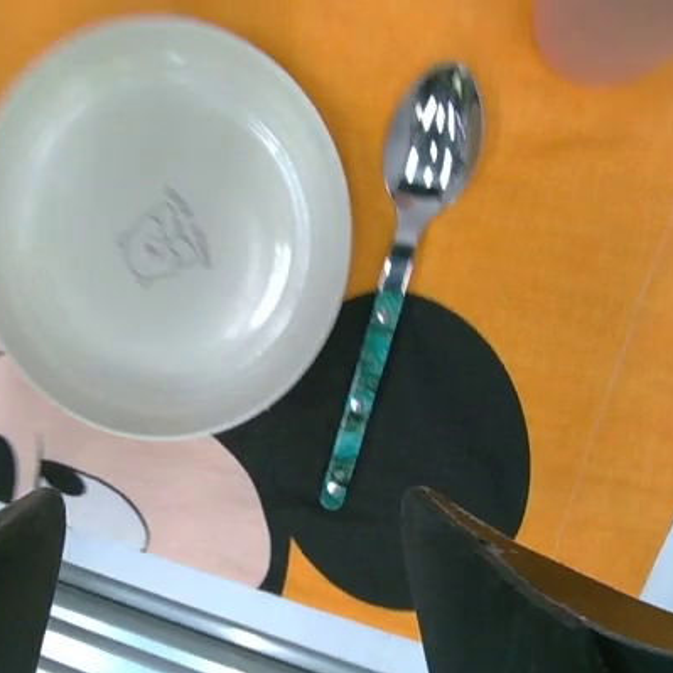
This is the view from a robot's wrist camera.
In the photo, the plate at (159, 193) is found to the left of the gripper.
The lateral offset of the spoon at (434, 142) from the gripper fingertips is 0.08 m to the right.
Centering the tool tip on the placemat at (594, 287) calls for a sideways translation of 0.16 m to the right.
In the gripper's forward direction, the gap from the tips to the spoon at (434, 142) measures 0.19 m.
